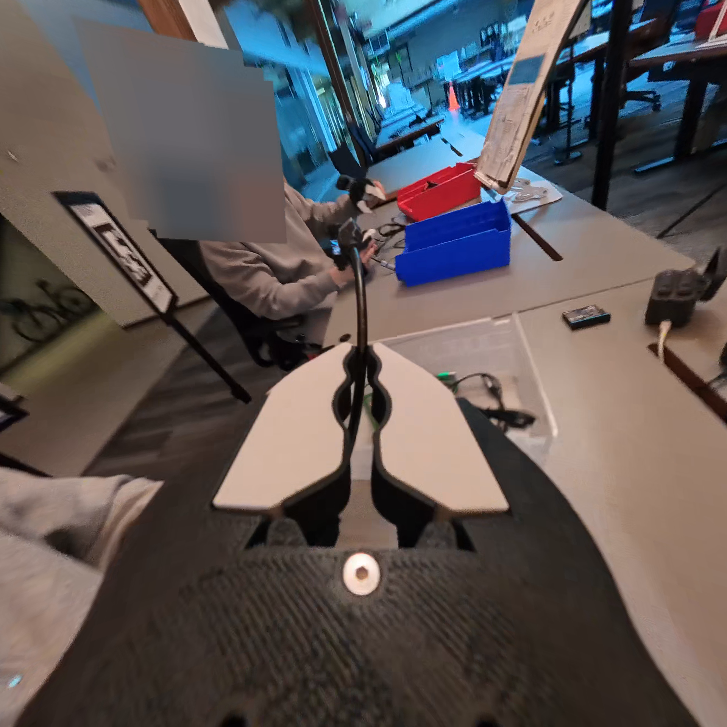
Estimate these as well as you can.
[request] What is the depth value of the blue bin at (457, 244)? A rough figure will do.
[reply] Approx. 73 cm.
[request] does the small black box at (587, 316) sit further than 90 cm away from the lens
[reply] No.
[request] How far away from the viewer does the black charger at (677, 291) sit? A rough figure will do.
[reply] Approx. 43 cm.
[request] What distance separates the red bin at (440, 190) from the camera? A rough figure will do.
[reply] Approx. 114 cm.
